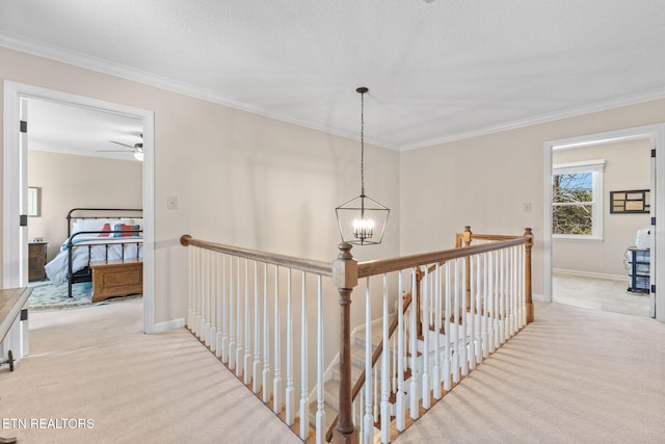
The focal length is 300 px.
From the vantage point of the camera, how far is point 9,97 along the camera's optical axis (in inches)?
84.9

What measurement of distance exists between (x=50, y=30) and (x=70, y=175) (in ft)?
15.9

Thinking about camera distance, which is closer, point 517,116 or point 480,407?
point 480,407

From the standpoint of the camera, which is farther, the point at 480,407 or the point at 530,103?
the point at 530,103

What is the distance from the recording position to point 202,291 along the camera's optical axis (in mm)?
2627

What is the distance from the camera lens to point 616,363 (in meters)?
2.12

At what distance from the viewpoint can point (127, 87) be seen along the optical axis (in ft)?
8.56

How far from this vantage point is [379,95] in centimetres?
314

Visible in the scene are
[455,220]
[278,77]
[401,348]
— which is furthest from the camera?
[455,220]

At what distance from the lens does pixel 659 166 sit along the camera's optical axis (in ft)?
10.1

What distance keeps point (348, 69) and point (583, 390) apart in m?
2.77

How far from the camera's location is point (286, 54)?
93.0 inches

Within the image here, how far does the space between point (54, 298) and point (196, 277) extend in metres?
2.83

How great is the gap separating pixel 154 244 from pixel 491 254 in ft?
9.31

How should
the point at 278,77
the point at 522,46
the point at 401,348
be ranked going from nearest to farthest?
1. the point at 401,348
2. the point at 522,46
3. the point at 278,77

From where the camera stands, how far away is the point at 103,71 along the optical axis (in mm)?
2486

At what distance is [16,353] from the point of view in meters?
2.13

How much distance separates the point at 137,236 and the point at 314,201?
333cm

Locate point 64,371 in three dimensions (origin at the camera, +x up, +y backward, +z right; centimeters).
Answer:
(-100, -204, -180)

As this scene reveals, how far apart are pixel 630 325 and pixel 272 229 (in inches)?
147

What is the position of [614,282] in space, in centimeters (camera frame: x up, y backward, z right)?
(-102, -513, 477)

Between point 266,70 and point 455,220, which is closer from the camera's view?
point 266,70

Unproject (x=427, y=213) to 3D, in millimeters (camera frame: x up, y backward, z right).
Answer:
(136, -4965, 1553)
